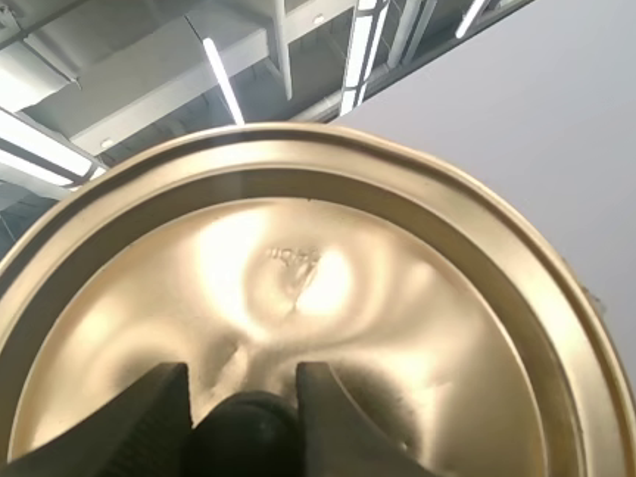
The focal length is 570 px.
Question: Could you estimate how far the spot at (617, 246) is from the camera?
(1) 1.13 m
(2) 0.51 m
Answer: (2) 0.51 m

Question: Tell me if the spot at (218, 21) is beyond 6.3 m from the camera.
(1) Yes
(2) No
Answer: (2) No

Question: For my depth test, please say which of the spot at (364, 11) and the spot at (561, 90) is the farther object.
(1) the spot at (561, 90)
(2) the spot at (364, 11)
Answer: (2) the spot at (364, 11)

Question: Could you tell me how far apart the spot at (617, 246) and the spot at (411, 9) really are?
(1) 7.18 m
(2) 1.62 m
(3) 3.41 m
(4) 15.12 m
Answer: (3) 3.41 m

Question: Need depth of the spot at (601, 97) from the camera.
(1) 0.54 m
(2) 0.90 m
Answer: (1) 0.54 m

Question: how far the spot at (218, 21) from the spot at (561, 90)
(1) 4.80 m
(2) 2.49 m
(3) 9.26 m
(4) 17.85 m
Answer: (2) 2.49 m

Question: Is the spot at (28, 105) or the spot at (411, 9) the nearer one?
(1) the spot at (411, 9)
(2) the spot at (28, 105)
Answer: (2) the spot at (28, 105)

Question: how far between the spot at (364, 11) and the spot at (601, 97)
(1) 2.20 m
(2) 1.09 m
(3) 4.44 m
(4) 0.54 m
Answer: (1) 2.20 m

